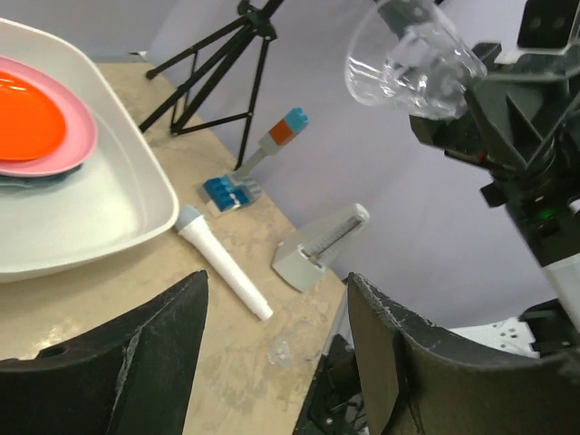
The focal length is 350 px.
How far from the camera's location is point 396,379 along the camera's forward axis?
80 millimetres

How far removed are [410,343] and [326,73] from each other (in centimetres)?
72.0

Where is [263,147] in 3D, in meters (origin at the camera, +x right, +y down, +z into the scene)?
(-0.059, -0.133, 0.643)

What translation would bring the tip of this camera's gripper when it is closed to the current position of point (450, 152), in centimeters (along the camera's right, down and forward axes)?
(13.9, -8.1, 14.8)

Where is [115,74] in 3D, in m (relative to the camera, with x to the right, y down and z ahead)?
(-0.358, -0.289, 0.694)

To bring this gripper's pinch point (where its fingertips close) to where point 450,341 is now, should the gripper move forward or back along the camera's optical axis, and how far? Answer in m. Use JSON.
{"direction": "back", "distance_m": 0.070}

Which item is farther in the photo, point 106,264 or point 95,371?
point 106,264

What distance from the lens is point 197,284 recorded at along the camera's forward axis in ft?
0.43

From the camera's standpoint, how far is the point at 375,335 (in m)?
0.10

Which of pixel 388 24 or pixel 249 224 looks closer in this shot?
pixel 388 24

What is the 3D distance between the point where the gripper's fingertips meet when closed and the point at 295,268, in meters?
0.56

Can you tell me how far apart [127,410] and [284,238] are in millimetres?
685

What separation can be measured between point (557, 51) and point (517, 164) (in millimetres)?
124

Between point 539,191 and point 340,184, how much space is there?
49.0 cm

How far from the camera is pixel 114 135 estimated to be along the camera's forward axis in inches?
21.47

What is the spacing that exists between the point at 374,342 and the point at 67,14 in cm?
74.4

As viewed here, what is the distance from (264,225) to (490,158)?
1.818 feet

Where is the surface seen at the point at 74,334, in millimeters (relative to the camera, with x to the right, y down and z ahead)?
(-251, 130, 396)

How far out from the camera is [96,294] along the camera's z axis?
0.44 meters

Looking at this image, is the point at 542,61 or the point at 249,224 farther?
the point at 249,224

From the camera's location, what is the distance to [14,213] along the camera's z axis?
1.369ft

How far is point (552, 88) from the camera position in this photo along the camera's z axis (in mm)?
241

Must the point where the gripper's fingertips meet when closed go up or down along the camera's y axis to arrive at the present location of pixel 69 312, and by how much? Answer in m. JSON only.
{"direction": "down", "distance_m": 0.082}

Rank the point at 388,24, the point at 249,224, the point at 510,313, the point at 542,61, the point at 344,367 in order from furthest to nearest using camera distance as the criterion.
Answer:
the point at 510,313 > the point at 249,224 > the point at 344,367 > the point at 542,61 > the point at 388,24

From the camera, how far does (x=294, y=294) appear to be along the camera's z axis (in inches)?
28.34

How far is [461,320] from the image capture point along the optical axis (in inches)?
33.36

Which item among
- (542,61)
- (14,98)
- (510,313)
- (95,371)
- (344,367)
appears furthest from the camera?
(510,313)
